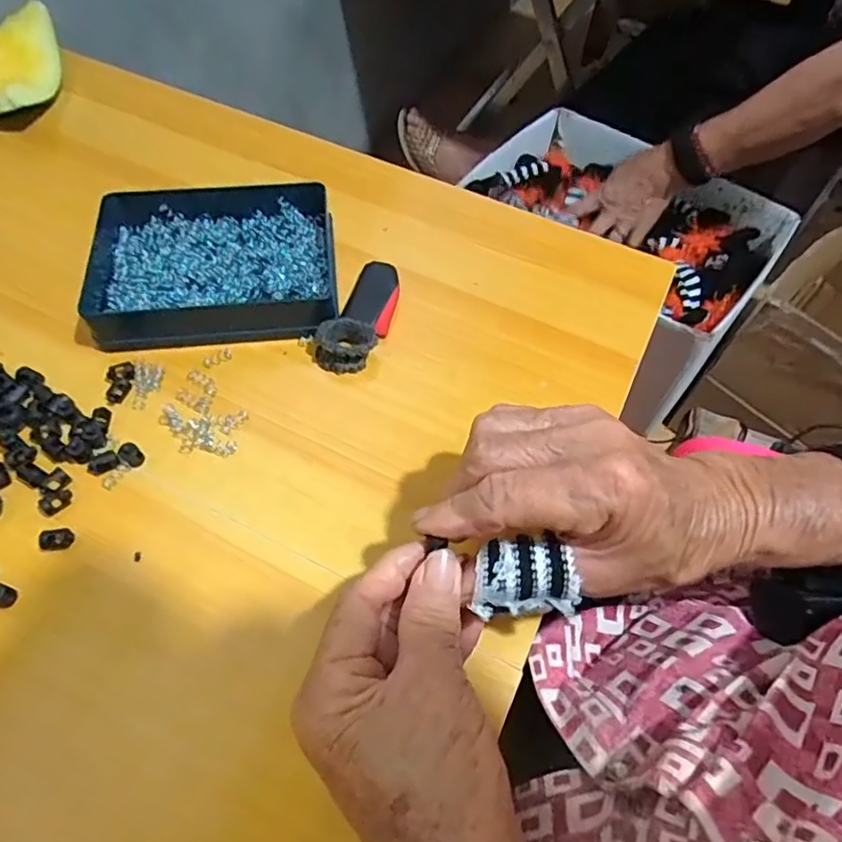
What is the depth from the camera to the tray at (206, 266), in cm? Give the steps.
Edges: (82, 283), (336, 266)
Physical size across the line of sight: about 16.4 cm
Apparent size = sqrt((336 - 82)^2 + (283 - 266)^2) = 255 px
Focal length: about 600 px
Depth = focal length * physical size / apparent size = 600 * 16.4 / 255 = 38.6 cm
